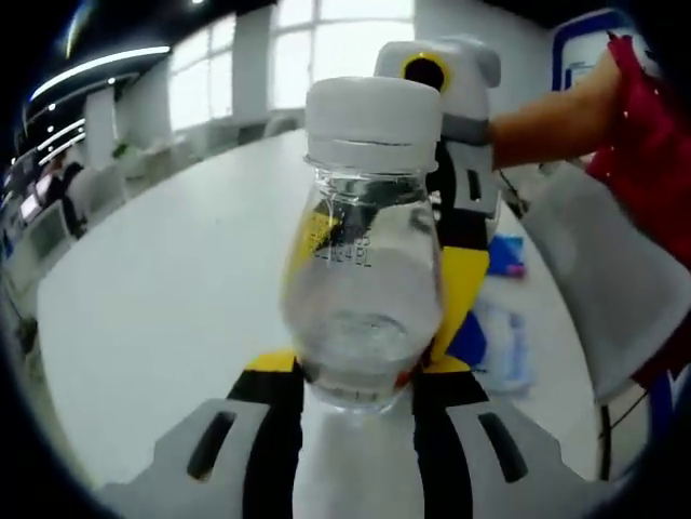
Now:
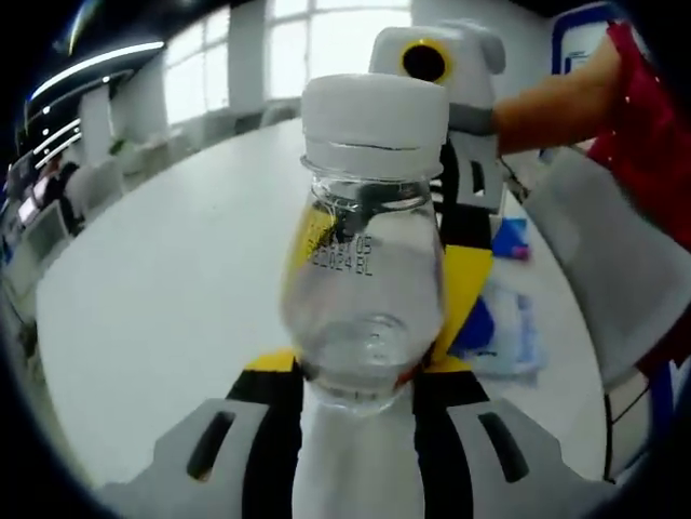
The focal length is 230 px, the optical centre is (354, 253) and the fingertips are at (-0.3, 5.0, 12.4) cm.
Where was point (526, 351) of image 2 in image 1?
[518, 369]
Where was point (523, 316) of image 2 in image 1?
[515, 334]
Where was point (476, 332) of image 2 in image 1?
[468, 350]
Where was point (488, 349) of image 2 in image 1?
[479, 367]
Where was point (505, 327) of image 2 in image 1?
[498, 345]
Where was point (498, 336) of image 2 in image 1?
[490, 354]
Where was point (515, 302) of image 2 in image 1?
[508, 320]
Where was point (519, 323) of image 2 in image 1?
[512, 342]
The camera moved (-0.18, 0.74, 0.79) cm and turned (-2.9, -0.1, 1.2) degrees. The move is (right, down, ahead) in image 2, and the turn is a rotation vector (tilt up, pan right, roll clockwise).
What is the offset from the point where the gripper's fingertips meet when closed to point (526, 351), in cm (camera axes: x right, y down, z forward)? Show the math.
Same point in image 1: (518, 369)
Lens distortion: too large to triangulate
Estimated depth ≈ 14.8 cm
Right of the camera ≈ 15.4 cm
Down from the camera ≈ 8.8 cm
From the fingertips = (right, down, depth) - fingertips = (15.4, 8.8, 14.8) - (-0.3, 5.0, 12.4) = (15.7, 3.8, 2.4) cm
Between the fingers? no
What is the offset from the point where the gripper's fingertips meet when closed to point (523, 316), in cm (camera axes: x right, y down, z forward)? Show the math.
Same point in image 1: (515, 334)
Lens distortion: too large to triangulate
Estimated depth ≈ 17.7 cm
Right of the camera ≈ 16.8 cm
Down from the camera ≈ 6.2 cm
From the fingertips = (right, down, depth) - fingertips = (16.8, 6.2, 17.7) - (-0.3, 5.0, 12.4) = (17.1, 1.2, 5.3) cm
Between the fingers? no
